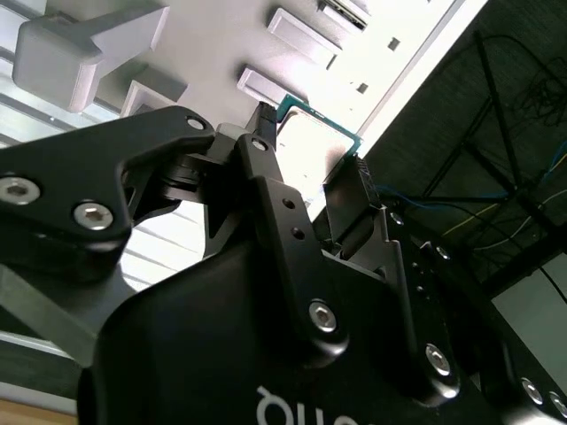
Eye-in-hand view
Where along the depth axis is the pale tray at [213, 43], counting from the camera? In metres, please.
0.265
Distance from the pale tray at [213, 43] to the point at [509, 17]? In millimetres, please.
1110
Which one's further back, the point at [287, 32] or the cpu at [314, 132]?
point at [287, 32]
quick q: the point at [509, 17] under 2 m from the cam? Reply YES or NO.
YES
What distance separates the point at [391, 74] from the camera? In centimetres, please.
28.8
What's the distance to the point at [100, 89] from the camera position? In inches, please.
11.3
